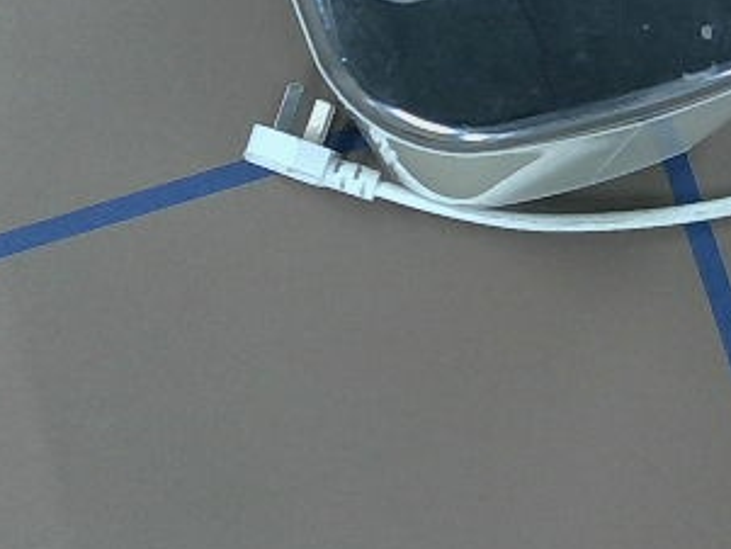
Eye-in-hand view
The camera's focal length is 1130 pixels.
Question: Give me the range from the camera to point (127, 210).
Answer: The depth is 46.7 cm.

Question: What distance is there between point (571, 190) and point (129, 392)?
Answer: Best guess: 19.5 cm.

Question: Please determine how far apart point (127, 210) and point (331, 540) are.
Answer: Looks like 15.7 cm.

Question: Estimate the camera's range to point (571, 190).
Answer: Estimated at 44.1 cm.

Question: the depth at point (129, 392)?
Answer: Roughly 46.4 cm.

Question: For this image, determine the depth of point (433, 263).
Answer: About 45.4 cm from the camera.

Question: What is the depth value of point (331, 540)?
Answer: That's 45.4 cm.

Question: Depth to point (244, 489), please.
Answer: The camera is 45.8 cm from point (244, 489).

